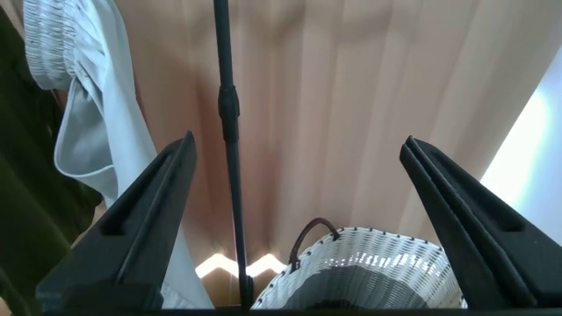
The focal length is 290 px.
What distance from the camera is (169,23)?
568 mm

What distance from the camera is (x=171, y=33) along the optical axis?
1.905ft

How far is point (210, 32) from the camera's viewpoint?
0.590 m
